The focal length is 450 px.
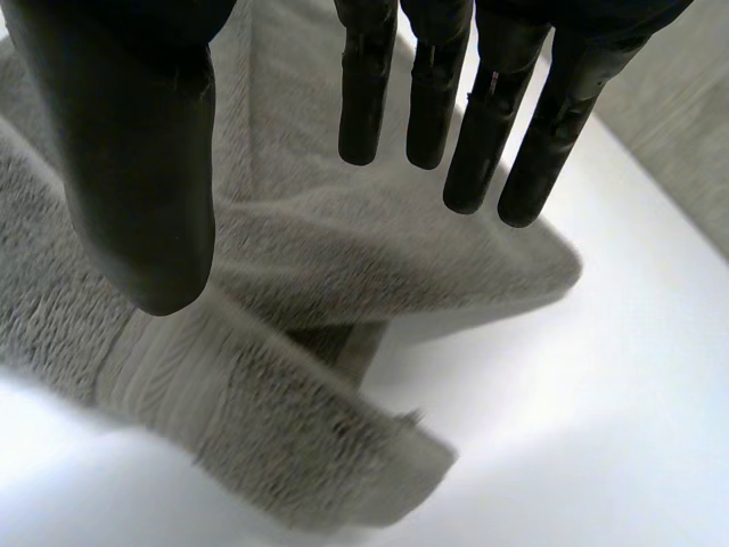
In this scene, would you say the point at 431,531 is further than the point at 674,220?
No

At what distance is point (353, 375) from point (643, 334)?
28.6 centimetres

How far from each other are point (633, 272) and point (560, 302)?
0.126 m

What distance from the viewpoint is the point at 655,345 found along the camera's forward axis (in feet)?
1.334

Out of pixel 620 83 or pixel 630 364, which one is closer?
pixel 630 364

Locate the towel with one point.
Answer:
[297, 262]

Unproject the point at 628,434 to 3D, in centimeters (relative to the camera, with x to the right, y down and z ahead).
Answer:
(20.5, 12.6, 34.1)

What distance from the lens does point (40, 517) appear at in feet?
0.694

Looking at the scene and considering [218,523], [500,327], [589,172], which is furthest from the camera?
[589,172]

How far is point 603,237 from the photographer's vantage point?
472 millimetres

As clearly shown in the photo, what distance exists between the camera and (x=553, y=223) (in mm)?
450

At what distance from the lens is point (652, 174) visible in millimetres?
609

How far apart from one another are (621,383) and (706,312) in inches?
7.25

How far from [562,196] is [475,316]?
0.718 feet

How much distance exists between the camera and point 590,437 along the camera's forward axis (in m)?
0.329

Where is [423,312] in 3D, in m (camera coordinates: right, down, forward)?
(0.047, 0.032, 0.338)

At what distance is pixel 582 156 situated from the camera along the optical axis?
0.559 m

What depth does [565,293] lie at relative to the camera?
40.0cm
